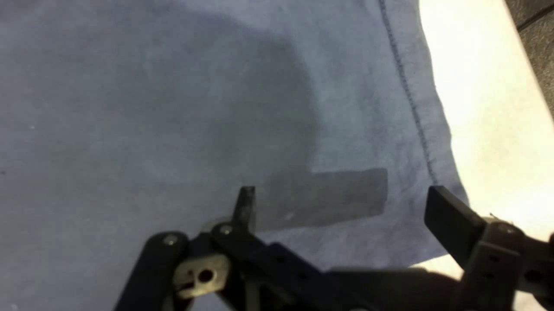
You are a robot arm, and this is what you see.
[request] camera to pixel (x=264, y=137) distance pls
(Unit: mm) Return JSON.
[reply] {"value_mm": 180}
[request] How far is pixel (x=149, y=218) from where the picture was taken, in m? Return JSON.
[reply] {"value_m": 0.185}
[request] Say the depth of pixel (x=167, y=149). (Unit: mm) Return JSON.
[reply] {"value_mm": 176}
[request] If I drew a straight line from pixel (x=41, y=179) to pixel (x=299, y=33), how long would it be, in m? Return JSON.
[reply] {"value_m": 0.158}
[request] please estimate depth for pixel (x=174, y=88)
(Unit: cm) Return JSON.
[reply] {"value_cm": 16.8}
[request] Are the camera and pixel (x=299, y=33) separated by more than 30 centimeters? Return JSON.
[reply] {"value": false}
